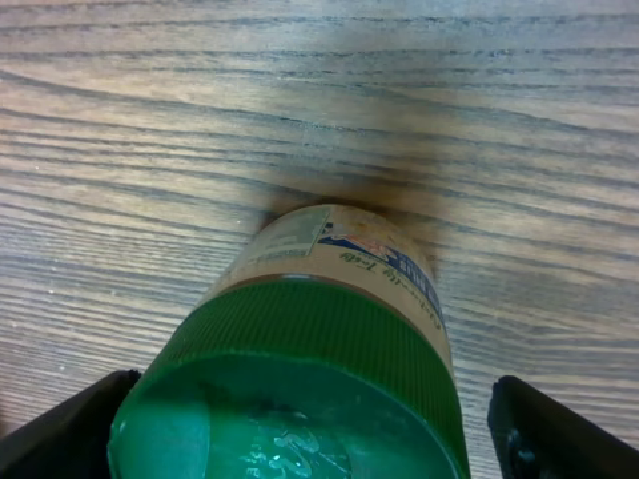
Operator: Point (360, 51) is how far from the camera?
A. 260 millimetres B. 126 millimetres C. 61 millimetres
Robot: B.
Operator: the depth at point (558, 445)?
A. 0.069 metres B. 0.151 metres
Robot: A.
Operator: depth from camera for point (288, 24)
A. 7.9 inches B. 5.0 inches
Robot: B.
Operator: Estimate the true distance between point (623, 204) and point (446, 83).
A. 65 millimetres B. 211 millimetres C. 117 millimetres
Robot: A.
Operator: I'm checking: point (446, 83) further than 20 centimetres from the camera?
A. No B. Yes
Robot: A.
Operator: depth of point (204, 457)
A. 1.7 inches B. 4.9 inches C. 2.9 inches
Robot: C.
